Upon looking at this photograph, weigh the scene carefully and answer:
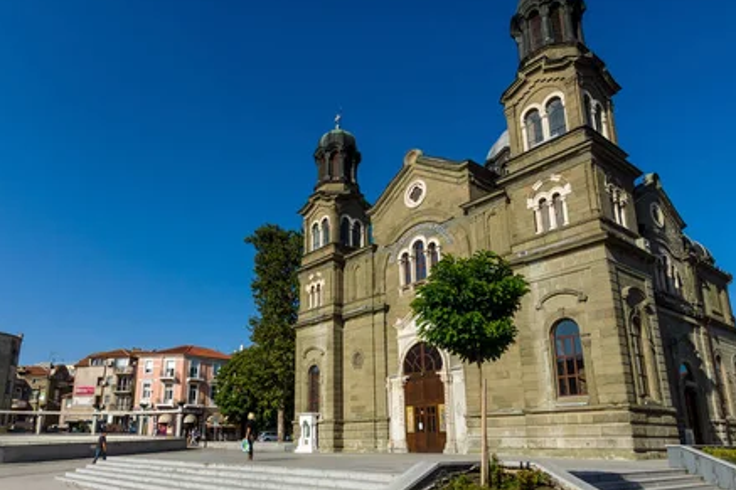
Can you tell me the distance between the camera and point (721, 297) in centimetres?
3311

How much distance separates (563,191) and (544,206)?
96 cm

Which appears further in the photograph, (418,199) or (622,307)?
(418,199)

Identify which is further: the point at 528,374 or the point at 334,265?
the point at 334,265

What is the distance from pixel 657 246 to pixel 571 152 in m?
9.03

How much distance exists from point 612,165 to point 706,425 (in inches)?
534

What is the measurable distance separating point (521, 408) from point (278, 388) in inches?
826

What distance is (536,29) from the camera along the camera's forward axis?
25181 millimetres

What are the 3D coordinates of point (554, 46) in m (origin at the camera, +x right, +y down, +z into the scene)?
(8.52, -9.01, 24.15)

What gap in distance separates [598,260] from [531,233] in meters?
3.33

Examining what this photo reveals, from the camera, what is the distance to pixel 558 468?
359 inches

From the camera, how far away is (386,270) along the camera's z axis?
1130 inches

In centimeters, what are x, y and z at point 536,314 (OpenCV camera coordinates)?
(683, 282, 2093)

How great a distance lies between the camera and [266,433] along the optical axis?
2153 inches

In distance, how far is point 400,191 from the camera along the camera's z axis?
29109 mm

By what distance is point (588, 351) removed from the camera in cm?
1899

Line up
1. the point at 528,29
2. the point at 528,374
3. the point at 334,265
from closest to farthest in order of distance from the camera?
the point at 528,374 → the point at 528,29 → the point at 334,265

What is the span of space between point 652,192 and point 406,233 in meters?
12.9

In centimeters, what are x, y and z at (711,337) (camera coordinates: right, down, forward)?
(1931, 523, 2892)

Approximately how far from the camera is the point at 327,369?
2929cm

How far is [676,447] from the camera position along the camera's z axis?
14923 mm

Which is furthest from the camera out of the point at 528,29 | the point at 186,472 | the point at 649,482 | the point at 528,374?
the point at 528,29
